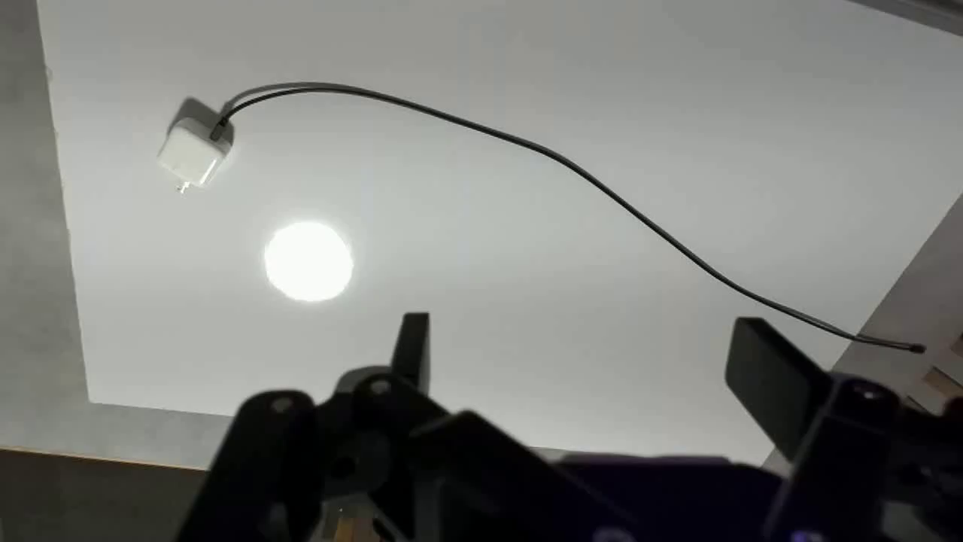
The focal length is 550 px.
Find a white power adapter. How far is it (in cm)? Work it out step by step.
Position in the image: (192, 155)
Opposite edges: (175, 175), (209, 128)
Size in pixels = √((209 - 175)² + (175 - 128)²) = 58 px
Actual size ≈ 5.2 cm
Distance from the camera = focal length · actual size / size in pixels = 550 · 5.2 / 58 = 49.3 cm
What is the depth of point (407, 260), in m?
0.577
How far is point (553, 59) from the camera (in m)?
0.486
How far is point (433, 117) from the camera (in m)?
0.503
